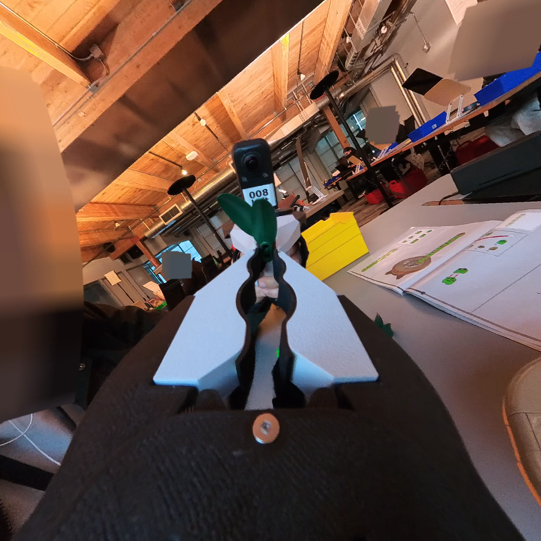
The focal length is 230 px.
**Question:** What is the distance between the camera and the surface at 345,242?
[a] 0.5 meters
[b] 0.3 meters
[c] 1.0 meters
**Answer:** a

**Question:** Going by depth from the camera, is the surface at 320,34 the nearer one relative to the surface at 221,76?
[a] No
[b] Yes
**Answer:** a

**Question:** Please report the distance between the lens and the surface at 76,23.
[a] 0.5 meters
[b] 2.2 meters
[c] 1.1 meters
**Answer:** b

**Question:** Could you estimate how far the surface at 360,163 is from the camera?
[a] 4.3 meters
[b] 3.0 meters
**Answer:** a

**Question:** how far is the surface at 367,511 from the surface at 76,23 in real life
[a] 1.2 meters
[b] 2.1 meters
[c] 3.7 meters
[d] 6.6 meters
**Answer:** c

